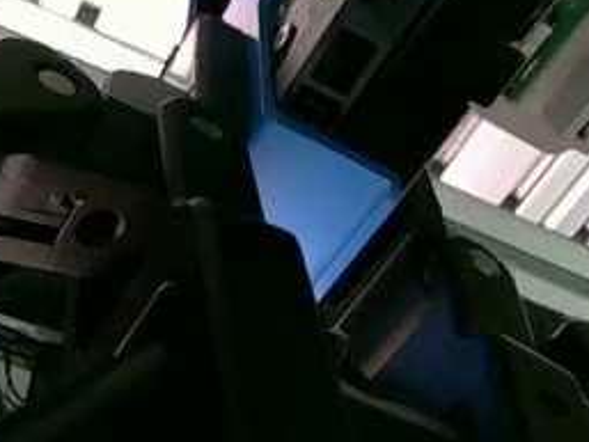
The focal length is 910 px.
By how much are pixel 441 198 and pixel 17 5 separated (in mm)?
195

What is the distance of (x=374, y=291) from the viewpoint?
0.437ft

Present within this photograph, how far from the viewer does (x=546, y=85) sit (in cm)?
36.3

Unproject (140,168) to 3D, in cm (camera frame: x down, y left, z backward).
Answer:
(-0.7, 1.9, -11.1)

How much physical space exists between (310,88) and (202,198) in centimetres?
3.4

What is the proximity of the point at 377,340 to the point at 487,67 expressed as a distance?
40 mm

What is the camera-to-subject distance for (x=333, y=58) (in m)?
0.12

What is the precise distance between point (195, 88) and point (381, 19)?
0.091ft

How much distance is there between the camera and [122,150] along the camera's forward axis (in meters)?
0.11

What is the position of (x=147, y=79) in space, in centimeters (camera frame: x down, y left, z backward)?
(-2.0, 2.1, -12.8)

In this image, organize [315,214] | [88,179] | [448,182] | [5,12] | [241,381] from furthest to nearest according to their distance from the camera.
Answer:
[448,182] > [5,12] > [315,214] > [88,179] > [241,381]

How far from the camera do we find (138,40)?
1.154ft

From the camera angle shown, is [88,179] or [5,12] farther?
[5,12]

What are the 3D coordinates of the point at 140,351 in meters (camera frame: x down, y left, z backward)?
(0.012, 0.014, -0.085)

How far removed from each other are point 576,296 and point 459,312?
0.34 metres

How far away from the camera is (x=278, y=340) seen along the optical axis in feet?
0.28

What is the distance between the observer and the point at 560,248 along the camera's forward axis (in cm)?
42.0

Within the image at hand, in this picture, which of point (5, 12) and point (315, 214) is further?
point (5, 12)

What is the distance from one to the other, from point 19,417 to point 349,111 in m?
0.07

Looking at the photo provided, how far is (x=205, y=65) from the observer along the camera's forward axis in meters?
0.14

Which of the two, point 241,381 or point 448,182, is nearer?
point 241,381

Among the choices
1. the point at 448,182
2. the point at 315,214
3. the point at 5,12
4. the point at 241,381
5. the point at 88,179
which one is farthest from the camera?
the point at 448,182

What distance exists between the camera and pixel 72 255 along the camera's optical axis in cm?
10.7
